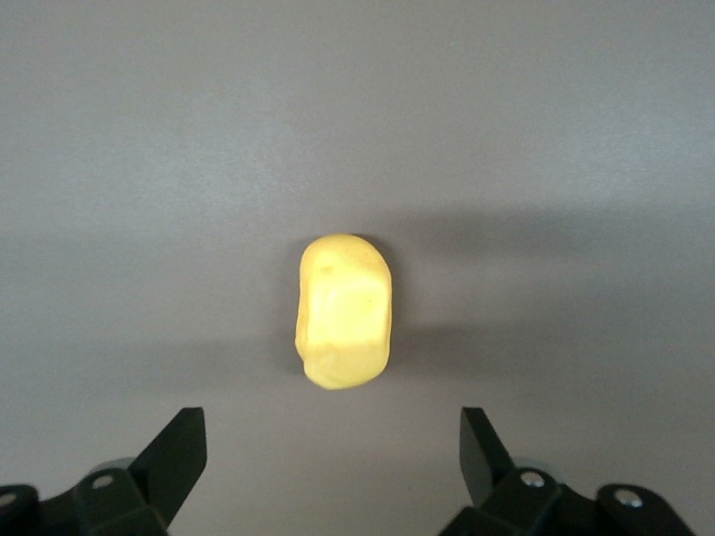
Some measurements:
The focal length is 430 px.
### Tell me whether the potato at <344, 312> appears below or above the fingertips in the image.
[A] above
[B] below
[A]

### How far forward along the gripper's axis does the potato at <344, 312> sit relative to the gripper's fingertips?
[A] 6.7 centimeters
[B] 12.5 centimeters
[A]

